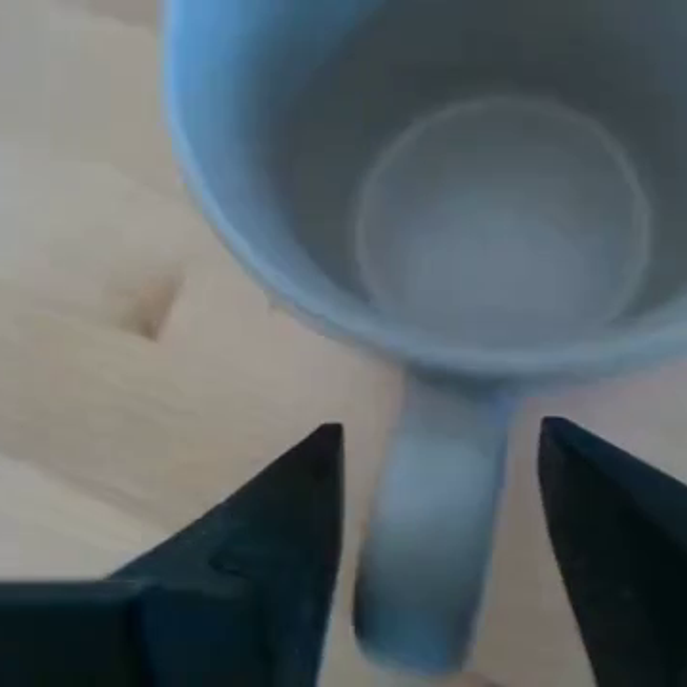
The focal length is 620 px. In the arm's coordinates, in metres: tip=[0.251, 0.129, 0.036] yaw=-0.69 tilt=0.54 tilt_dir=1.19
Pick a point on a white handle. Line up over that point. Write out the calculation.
White handle: pixel (426, 554)
Spot straight below the gripper: (445, 452)
Gap right in the image ≈ -0.001 m
Gap up in the image ≈ -0.013 m
Image right, in the arm's axes = (cos(yaw), sin(yaw)) = (cos(-0.69), sin(-0.69)) = (0.771, -0.637)
Image up, in the arm's axes = (-sin(yaw), cos(yaw)) = (0.637, 0.771)
Move = gap right × image right + gap up × image up = -0.001 × (0.771, -0.637) + (-0.013) × (0.637, 0.771) = (-0.009, -0.009) m
Target = tip + move = (0.251, 0.129) + (-0.009, -0.009) = (0.242, 0.120) m
Distance to move = √((-0.009)² + (-0.009)²) = 0.013 m
Lined up already (within 0.02 m)? 0.013 < 0.02, so yes
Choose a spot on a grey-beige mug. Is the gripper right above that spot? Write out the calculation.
Grey-beige mug: pixel (531, 184)
Spot straight below the gripper: (445, 452)
Gap right in the image ≈ 0.018 m
Gap up in the image ≈ 0.067 m
Image right, in the arm's axes = (cos(yaw), sin(yaw)) = (cos(-0.69), sin(-0.69)) = (0.771, -0.637)
Image up, in the arm's axes = (-sin(yaw), cos(yaw)) = (0.637, 0.771)
Move = gap right × image right + gap up × image up = 0.018 × (0.771, -0.637) + 0.067 × (0.637, 0.771) = (0.057, 0.040) m
Target = tip + move = (0.251, 0.129) + (0.057, 0.040) = (0.308, 0.169) m
Distance to move = √(0.057² + 0.040²) = 0.070 m
Lined up (within 0.02 m)? 0.070 ≥ 0.02, so no
